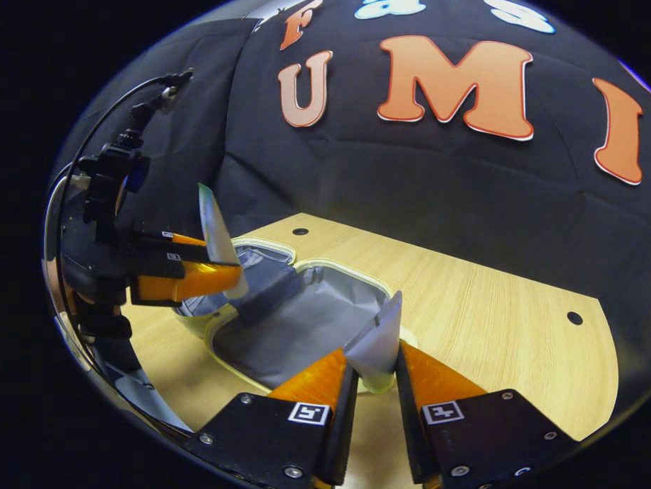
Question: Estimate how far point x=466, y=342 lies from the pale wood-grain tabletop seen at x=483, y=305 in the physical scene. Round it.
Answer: ~12 centimeters

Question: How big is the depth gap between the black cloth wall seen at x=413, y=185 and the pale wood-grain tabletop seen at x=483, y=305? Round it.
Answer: Around 15 centimeters deeper.

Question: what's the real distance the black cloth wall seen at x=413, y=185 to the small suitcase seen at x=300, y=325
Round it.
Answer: About 43 centimeters, straight-line.

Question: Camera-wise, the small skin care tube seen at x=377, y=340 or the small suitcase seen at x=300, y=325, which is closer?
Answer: The small skin care tube, by the look of it.

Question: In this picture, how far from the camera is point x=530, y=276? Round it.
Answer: About 39 centimeters.

